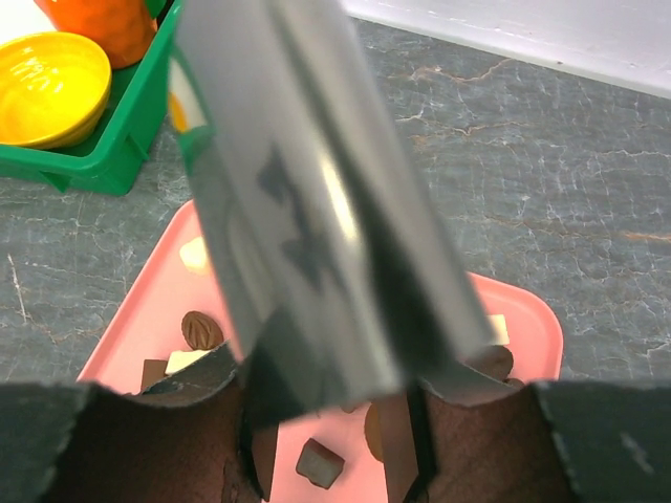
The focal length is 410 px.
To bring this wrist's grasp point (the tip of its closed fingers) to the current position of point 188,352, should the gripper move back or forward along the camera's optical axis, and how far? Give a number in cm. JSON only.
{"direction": "forward", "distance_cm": 12.8}

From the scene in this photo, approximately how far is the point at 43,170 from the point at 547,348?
0.39 m

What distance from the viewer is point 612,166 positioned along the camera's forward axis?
0.36 meters

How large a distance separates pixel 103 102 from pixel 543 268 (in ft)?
1.26

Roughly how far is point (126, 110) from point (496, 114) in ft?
1.05

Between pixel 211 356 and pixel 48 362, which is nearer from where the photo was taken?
pixel 211 356

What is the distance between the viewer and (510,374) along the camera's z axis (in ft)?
0.93

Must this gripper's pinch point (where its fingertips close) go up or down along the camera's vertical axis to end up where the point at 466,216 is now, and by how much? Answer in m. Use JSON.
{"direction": "up", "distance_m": 0.050}

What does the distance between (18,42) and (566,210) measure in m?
0.50

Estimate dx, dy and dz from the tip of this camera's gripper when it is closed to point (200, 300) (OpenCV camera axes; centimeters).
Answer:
(-9.9, 1.6, 16.1)

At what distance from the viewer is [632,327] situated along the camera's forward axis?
11.79 inches

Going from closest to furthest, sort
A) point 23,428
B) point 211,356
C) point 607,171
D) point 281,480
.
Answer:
point 23,428 → point 211,356 → point 281,480 → point 607,171

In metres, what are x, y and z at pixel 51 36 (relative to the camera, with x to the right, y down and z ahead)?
(-0.250, -0.191, 0.359)

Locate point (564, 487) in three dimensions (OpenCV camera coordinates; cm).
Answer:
(1.8, 1.8, 3.2)

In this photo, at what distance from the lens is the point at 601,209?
1.117 feet

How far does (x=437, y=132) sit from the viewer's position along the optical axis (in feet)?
1.23

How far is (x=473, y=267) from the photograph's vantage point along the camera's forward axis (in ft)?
1.05

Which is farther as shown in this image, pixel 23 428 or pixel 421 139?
pixel 421 139

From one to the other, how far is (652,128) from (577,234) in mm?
145

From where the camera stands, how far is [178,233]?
33.0 cm

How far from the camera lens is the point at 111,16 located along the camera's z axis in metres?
0.36

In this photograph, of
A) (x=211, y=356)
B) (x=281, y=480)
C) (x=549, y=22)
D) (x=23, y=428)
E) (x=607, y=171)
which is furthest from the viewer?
(x=549, y=22)

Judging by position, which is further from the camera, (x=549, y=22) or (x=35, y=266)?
(x=549, y=22)

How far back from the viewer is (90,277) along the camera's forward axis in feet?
1.06

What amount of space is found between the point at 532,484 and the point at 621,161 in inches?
16.29

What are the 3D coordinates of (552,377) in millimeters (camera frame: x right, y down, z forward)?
(149, 86, 278)

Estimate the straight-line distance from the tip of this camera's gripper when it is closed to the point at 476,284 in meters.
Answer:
0.19
